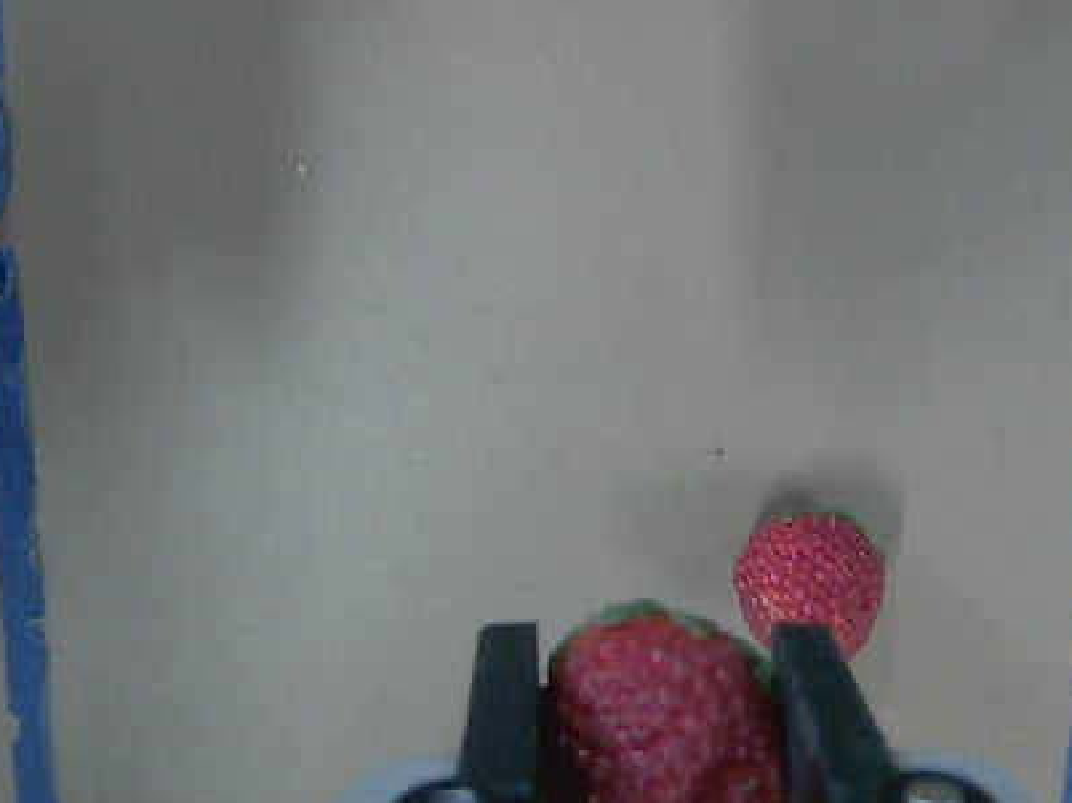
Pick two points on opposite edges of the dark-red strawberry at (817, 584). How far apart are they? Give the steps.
Actual span: about 2.9 cm
Edges: (737, 584), (884, 584)
Apparent span = 884 - 737 = 147 px
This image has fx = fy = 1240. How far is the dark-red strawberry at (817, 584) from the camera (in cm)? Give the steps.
Distance = focal length * actual span / apparent span = 1240 * 2.9 / 147 = 24.5 cm
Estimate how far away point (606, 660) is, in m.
0.142
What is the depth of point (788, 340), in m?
0.263
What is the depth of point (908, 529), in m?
0.274
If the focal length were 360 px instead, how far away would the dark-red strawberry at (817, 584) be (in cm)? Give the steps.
Distance = focal length * actual span / apparent span = 360 * 2.9 / 147 = 7.1 cm
